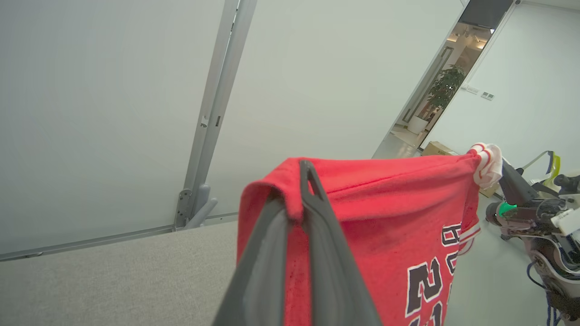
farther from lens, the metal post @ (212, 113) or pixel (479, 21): pixel (479, 21)
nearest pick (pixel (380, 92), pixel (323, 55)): pixel (323, 55)
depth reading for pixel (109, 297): 0.275 meters
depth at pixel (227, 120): 0.583 meters
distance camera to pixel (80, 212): 0.487 meters
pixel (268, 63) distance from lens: 0.554 meters
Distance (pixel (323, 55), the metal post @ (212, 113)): 0.352 meters
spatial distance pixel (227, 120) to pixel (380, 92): 0.641 meters
